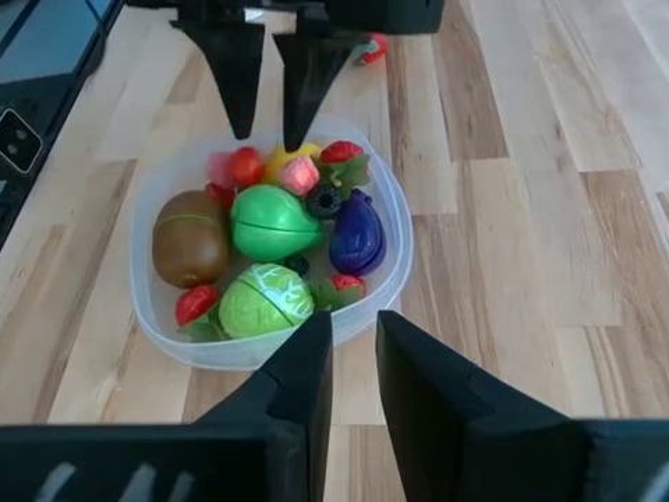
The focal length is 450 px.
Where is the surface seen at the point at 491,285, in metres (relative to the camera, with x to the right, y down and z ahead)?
(0.098, 0.021, 0.290)

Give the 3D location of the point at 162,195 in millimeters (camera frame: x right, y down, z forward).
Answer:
(-139, -44, 362)

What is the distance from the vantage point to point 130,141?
0.406m

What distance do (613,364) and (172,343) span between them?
0.253 m

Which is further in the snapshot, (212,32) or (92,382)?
(92,382)

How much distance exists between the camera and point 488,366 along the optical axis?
0.263 m

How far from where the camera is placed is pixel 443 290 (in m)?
0.292

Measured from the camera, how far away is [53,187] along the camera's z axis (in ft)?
1.264

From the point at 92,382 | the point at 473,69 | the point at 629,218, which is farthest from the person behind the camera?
the point at 473,69

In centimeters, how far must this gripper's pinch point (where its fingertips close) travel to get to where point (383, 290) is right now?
16.5

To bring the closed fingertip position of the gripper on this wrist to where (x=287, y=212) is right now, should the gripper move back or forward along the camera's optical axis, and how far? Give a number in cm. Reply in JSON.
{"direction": "forward", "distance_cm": 17.1}

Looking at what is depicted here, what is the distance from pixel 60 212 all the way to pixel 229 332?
0.708ft

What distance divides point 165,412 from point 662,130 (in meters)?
0.399

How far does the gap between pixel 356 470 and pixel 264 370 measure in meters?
0.193

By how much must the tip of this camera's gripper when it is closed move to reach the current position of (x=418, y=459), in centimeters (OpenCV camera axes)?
(0.8, 1.6, -3.3)

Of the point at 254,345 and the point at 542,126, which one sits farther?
the point at 542,126

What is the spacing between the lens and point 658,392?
0.806 feet

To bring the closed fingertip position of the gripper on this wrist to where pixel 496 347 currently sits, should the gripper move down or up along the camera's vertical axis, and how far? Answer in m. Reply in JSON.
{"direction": "down", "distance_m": 0.037}

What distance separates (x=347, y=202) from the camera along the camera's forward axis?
288mm

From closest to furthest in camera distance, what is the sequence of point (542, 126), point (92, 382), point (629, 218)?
point (92, 382) < point (629, 218) < point (542, 126)

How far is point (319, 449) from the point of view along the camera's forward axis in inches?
2.98

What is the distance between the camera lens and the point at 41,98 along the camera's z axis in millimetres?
448

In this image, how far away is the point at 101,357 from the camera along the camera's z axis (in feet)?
0.959

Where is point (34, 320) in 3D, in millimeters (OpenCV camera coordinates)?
(-215, 49, 314)

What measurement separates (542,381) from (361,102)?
26.5 centimetres

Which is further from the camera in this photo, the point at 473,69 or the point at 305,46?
the point at 473,69

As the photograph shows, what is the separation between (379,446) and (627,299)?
17.1 centimetres
